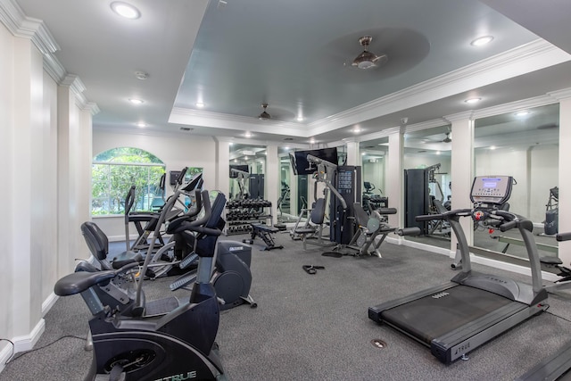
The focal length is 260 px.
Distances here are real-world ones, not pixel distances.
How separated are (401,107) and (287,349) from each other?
4364mm

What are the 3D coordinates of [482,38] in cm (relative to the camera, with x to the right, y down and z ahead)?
(221, -170, 296)

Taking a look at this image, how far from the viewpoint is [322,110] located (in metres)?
6.00

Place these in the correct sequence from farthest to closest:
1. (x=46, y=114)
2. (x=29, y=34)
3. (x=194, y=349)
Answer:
(x=46, y=114) → (x=29, y=34) → (x=194, y=349)

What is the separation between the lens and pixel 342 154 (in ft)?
26.6

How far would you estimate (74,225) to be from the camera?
12.2 ft

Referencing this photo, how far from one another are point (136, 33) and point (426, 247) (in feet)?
20.0

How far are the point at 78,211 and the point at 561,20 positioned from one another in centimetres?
607

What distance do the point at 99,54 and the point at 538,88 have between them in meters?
5.54

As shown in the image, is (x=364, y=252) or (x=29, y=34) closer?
(x=29, y=34)

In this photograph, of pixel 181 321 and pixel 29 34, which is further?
pixel 29 34

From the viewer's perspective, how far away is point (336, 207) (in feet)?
18.6

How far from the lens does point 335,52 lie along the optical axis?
3350 millimetres

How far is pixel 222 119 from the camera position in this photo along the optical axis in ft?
20.8

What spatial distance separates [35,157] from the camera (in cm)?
232

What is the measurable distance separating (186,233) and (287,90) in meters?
2.98

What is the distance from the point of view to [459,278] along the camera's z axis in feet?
10.9

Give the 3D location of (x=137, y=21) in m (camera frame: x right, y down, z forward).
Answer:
(-1.24, -1.41, 2.21)

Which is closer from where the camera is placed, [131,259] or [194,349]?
[194,349]

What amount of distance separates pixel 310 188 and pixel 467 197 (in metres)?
4.67

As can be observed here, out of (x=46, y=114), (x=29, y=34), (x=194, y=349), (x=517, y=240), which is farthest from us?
(x=517, y=240)

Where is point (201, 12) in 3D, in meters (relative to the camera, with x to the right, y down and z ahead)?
(-0.67, -1.41, 2.08)

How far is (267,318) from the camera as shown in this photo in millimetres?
2736
